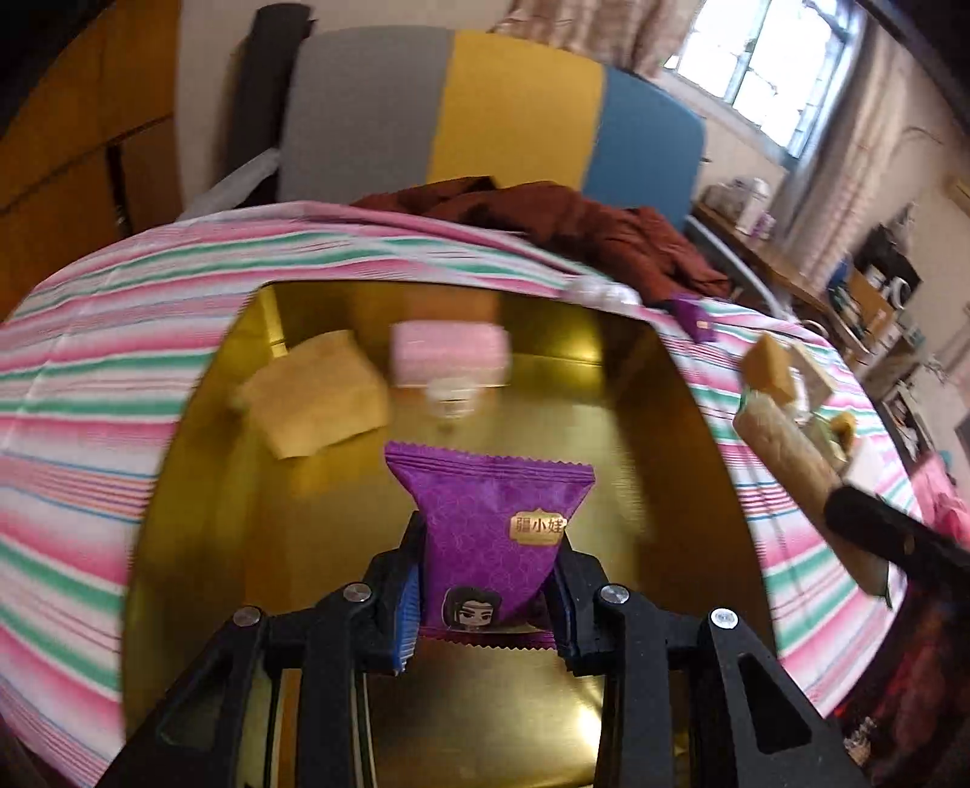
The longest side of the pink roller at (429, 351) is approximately 7 cm.
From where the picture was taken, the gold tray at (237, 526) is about 16 cm away.
